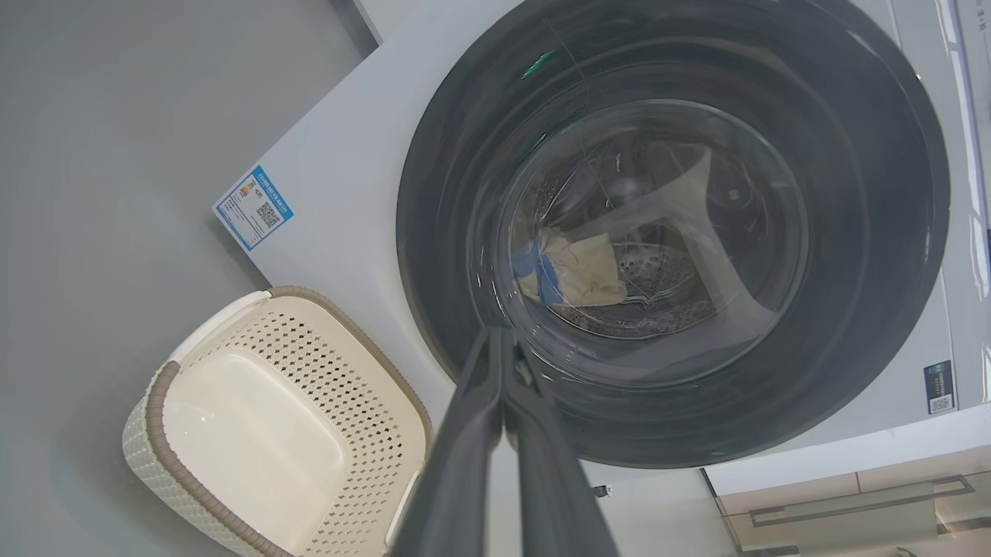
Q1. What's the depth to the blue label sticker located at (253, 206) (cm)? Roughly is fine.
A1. 38 cm.

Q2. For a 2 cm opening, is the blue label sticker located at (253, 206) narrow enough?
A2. No.

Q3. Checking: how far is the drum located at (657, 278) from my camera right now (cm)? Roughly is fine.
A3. 35 cm.

